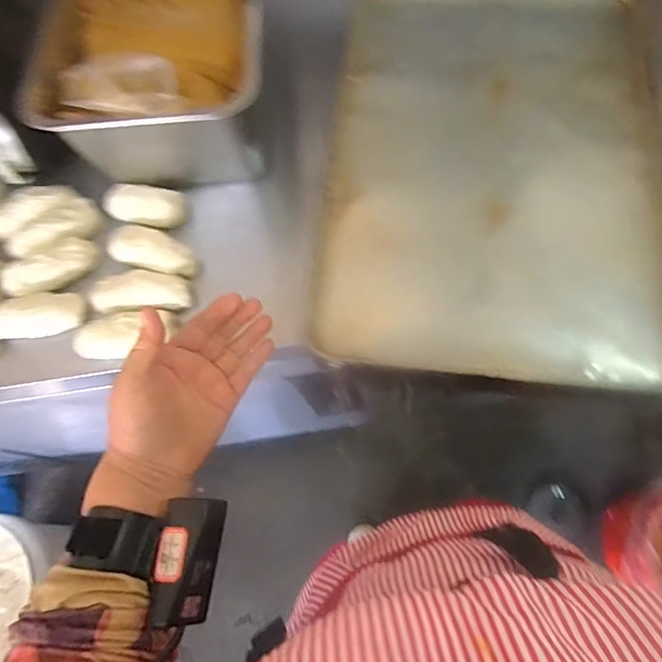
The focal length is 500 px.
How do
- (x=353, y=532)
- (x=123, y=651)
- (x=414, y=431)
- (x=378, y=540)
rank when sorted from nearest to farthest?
(x=123, y=651)
(x=378, y=540)
(x=353, y=532)
(x=414, y=431)

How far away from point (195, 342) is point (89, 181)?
44.8 centimetres

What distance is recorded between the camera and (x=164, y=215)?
26.35 inches

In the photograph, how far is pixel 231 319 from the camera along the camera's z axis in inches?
16.25

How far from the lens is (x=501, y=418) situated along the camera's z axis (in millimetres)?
1281

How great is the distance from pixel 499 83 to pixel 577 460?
0.970m

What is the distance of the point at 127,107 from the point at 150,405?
1.132ft

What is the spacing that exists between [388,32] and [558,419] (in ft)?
3.326

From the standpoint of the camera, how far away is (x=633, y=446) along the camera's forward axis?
1179 mm

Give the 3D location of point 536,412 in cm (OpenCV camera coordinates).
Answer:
(53.9, 21.2, 126.4)

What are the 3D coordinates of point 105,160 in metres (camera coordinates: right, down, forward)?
(-0.319, -0.246, 0.734)

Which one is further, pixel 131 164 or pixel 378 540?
pixel 131 164

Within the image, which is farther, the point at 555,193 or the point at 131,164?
the point at 131,164

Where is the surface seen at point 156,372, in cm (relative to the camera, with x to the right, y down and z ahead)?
(-11.8, 2.8, 35.9)

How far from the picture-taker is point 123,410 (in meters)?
0.349

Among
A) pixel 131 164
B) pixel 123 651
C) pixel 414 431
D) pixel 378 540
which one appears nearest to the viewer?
pixel 123 651

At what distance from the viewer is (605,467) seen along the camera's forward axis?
119.3 centimetres

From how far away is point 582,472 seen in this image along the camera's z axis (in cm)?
120.7

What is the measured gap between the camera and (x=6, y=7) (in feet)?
2.093

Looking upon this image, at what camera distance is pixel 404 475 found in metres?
1.314

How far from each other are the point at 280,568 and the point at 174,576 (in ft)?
3.474

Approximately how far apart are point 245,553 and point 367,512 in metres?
0.314
